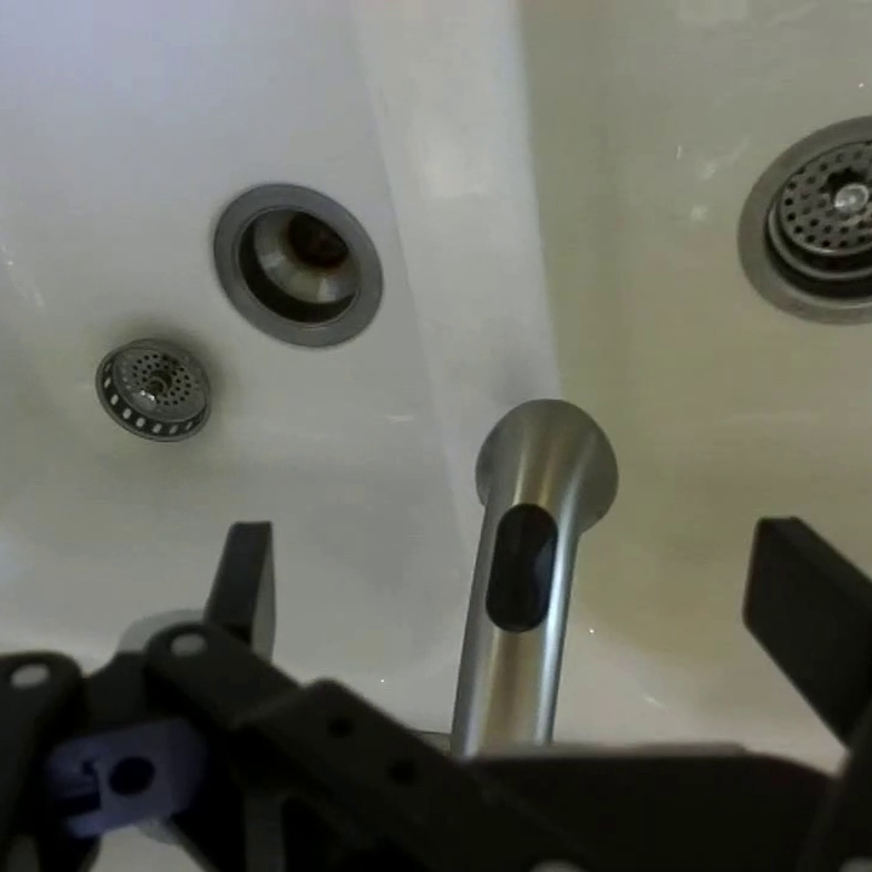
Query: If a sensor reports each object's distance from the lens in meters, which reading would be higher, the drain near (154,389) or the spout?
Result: The drain
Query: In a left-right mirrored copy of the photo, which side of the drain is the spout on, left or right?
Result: Left
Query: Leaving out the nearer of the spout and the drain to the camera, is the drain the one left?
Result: Yes
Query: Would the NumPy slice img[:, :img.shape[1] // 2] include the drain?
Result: Yes
